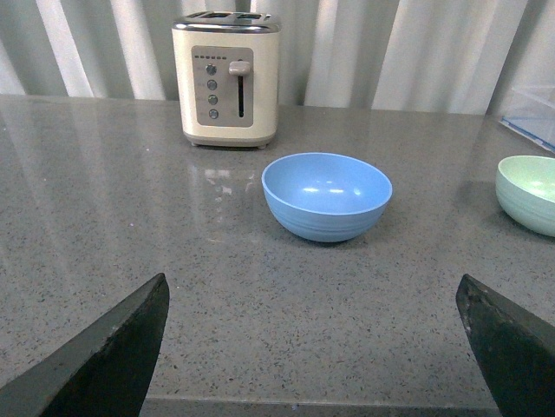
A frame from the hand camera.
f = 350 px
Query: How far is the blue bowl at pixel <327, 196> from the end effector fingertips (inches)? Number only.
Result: 13.1
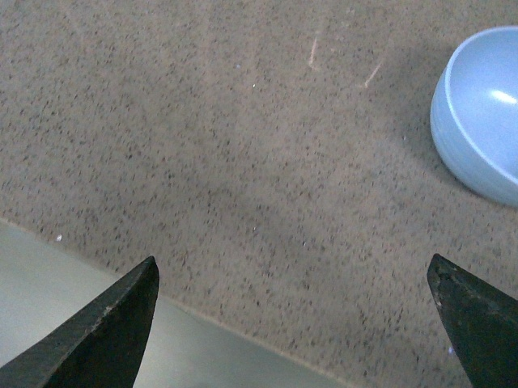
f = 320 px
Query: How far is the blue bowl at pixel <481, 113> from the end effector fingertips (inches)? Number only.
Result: 10.1
